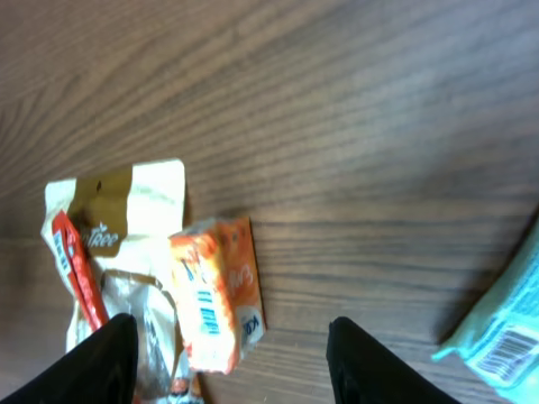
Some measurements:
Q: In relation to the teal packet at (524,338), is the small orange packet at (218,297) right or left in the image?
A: left
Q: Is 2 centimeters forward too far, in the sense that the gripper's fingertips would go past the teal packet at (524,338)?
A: no
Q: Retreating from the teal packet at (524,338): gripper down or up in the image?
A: up
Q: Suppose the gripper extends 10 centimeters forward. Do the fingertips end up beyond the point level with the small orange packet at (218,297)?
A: yes
